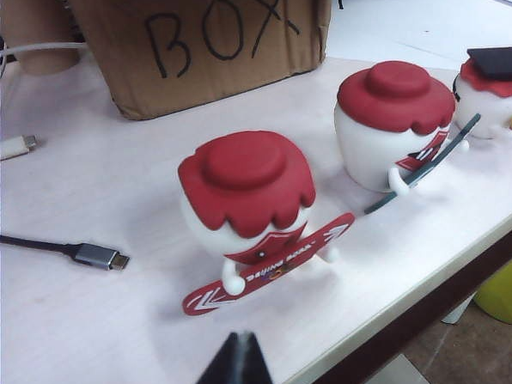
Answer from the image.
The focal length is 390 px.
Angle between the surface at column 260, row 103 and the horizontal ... 0°
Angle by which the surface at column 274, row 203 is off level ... 38°
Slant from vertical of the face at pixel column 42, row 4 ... 2°
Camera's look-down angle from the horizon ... 46°
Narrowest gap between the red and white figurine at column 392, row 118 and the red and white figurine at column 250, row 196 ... 3.6 centimetres
